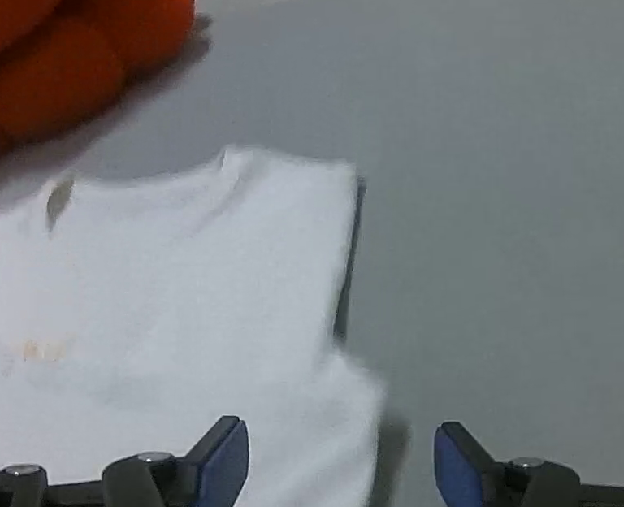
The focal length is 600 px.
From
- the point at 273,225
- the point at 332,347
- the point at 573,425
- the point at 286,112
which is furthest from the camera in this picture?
the point at 286,112

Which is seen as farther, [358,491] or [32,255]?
[32,255]

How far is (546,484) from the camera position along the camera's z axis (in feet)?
0.269

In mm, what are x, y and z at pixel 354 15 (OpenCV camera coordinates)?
(41, -241, 576)

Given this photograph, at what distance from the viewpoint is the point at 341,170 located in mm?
331

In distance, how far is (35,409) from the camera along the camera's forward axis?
0.249 metres

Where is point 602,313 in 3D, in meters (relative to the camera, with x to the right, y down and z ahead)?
(0.118, 0.023, 0.224)

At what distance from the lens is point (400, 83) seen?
0.426 metres

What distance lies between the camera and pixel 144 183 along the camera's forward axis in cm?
40.4

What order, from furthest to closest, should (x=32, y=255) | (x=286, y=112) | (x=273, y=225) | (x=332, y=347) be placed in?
(x=286, y=112)
(x=32, y=255)
(x=273, y=225)
(x=332, y=347)

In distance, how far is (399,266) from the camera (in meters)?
0.275

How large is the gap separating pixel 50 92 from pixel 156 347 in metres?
0.349

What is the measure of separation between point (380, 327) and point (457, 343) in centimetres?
3.4

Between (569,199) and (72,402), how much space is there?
25.5 centimetres

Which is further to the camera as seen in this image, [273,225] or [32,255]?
[32,255]

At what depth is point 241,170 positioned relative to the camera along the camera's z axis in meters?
0.353

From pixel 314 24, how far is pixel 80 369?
17.18 inches

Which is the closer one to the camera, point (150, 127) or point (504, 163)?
point (504, 163)

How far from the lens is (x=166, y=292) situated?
295 mm

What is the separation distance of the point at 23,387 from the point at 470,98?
1.049 ft

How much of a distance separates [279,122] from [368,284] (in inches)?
7.51

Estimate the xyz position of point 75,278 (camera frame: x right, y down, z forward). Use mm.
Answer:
(-138, 13, 331)

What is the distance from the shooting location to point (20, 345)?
0.292 metres
